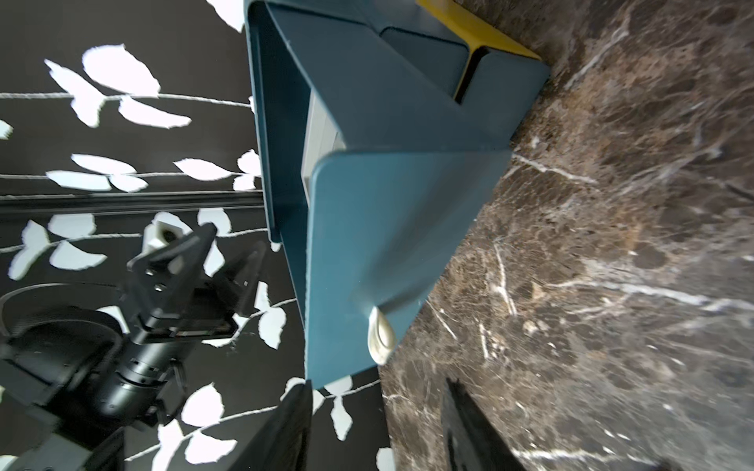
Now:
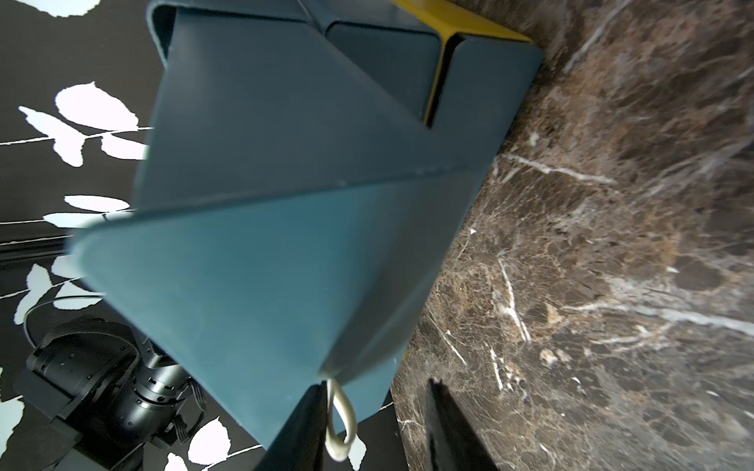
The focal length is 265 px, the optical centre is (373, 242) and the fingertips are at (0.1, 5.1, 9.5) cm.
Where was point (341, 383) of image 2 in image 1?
[383, 312]
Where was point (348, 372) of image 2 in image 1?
[388, 305]
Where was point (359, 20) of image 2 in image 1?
[407, 28]
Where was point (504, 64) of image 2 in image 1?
[517, 76]
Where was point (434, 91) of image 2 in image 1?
[456, 93]
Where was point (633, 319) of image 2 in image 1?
[600, 292]
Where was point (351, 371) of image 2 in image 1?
[389, 305]
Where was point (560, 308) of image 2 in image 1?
[544, 286]
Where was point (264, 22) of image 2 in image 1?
[338, 23]
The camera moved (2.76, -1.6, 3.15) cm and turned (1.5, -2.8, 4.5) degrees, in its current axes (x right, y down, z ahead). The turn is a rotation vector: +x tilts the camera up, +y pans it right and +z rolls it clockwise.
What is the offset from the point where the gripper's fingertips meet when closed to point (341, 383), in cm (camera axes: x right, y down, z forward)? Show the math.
Match in image 1: (383, 312)
Lens distortion: small
Without the rotation = (383, 312) rotated by (-1.5, 2.8, -4.5) degrees = (402, 318)
Shift in y = 318 - 383 = -65 px
Pixels from centre = 318 - 242 = 76 px
Depth = (focal length × move down - pixels from centre × move ahead) / shift = (265 × (-1.6) - 76 × 3.15) / (-65) = (-424 - 239.4) / (-65) = -663.4 / (-65) = 10.2 cm
Right of the camera ≈ -1.2 cm
Down from the camera ≈ 5.1 cm
Offset = (right, down, depth) - fingertips = (-1.2, 5.1, 10.2) - (0.1, 5.1, 9.5) = (-1.3, 0.0, 0.7) cm
Between the fingers? maybe
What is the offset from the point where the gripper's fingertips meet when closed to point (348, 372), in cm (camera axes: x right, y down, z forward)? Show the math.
Match in image 1: (388, 305)
Lens distortion: small
Without the rotation = (388, 305) rotated by (-1.5, 2.8, -4.5) degrees = (406, 311)
Shift in y = 311 - 372 = -61 px
Pixels from centre = 311 - 242 = 69 px
Depth = (focal length × move down - pixels from centre × move ahead) / shift = (265 × (-1.6) - 69 × 3.15) / (-61) = (-424 - 217.35) / (-61) = -641.35 / (-61) = 10.5 cm
Right of the camera ≈ -1.0 cm
Down from the camera ≈ 4.8 cm
Offset = (right, down, depth) - fingertips = (-1.0, 4.8, 10.5) - (0.1, 5.1, 9.5) = (-1.1, -0.3, 1.0) cm
Between the fingers? maybe
